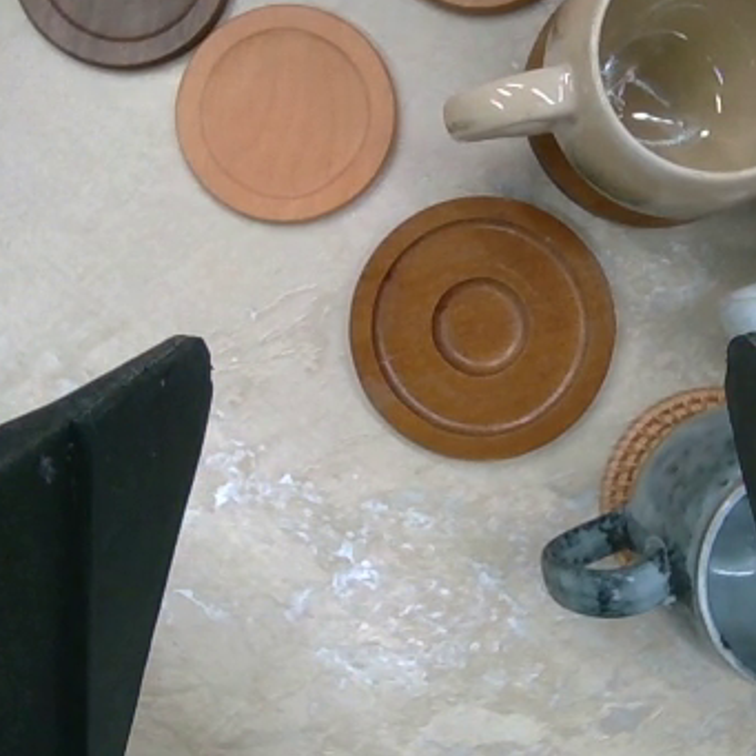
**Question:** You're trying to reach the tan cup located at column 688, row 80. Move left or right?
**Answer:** Right

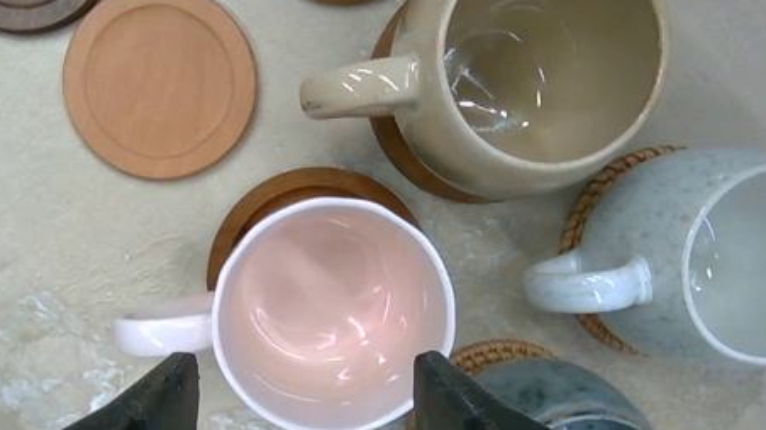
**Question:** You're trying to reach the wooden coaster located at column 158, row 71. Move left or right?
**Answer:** Left

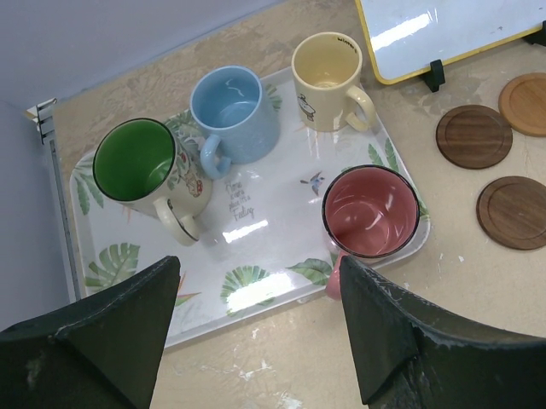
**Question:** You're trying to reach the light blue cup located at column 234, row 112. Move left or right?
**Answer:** Left

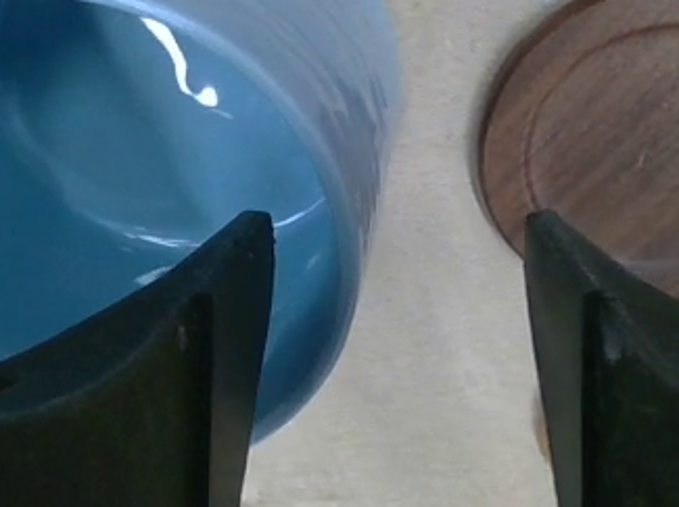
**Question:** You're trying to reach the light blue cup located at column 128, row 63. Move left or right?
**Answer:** Left

